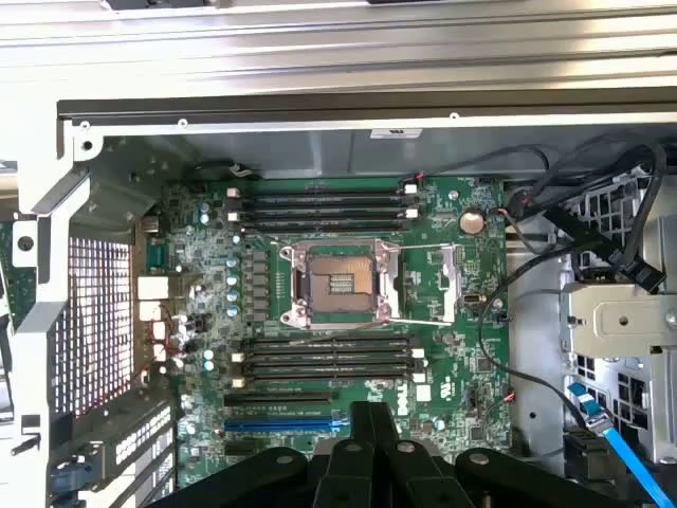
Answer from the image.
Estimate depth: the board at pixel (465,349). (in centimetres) I'd estimate 35.6 centimetres.
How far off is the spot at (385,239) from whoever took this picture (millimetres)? It's 360 millimetres away.
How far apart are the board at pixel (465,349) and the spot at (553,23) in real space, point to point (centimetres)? They're about 30.6 centimetres apart.
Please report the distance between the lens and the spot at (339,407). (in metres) 0.355 metres or so.
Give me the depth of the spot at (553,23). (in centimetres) It's 37.6 centimetres away.
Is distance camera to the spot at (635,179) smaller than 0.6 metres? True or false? true
